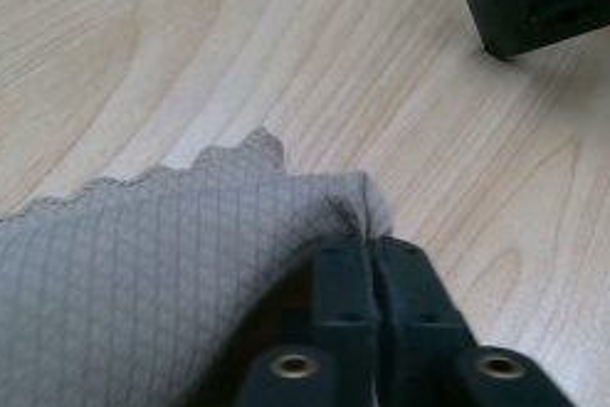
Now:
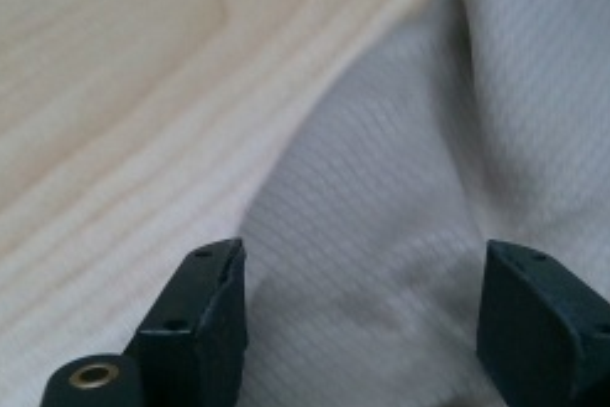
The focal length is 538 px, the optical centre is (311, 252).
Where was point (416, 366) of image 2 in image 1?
out of view
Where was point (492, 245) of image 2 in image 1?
on the gripper
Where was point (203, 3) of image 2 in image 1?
out of view
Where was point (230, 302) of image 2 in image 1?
on the gripper
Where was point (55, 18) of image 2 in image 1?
out of view
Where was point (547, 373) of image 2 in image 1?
on the gripper
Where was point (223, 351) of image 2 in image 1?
on the gripper
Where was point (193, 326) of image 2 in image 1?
on the gripper
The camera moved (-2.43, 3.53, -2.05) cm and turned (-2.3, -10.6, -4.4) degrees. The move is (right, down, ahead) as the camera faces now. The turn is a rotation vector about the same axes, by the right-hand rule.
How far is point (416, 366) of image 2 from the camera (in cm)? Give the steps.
Same point in image 1: out of view, so can't triangulate
Estimated depth ≈ 9.4 cm
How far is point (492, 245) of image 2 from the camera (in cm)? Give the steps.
Same point in image 1: it moves with the camera, so can't triangulate
Estimated depth ≈ 9.2 cm
